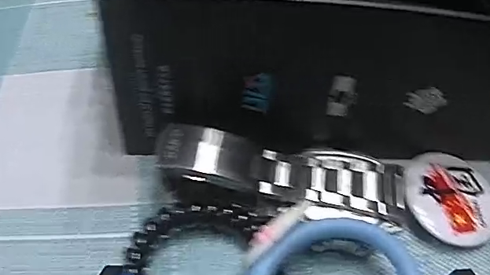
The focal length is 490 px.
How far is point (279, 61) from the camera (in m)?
0.15
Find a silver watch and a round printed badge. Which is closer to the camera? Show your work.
Silver watch: pixel (200, 159), depth ≈ 15.2 cm
Round printed badge: pixel (450, 199), depth ≈ 17.5 cm
Comparison: 15.2 < 17.5
Answer: silver watch
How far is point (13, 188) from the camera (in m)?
0.17
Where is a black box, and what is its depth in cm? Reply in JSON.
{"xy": [284, 10], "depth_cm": 13.3}
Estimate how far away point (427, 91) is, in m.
0.16
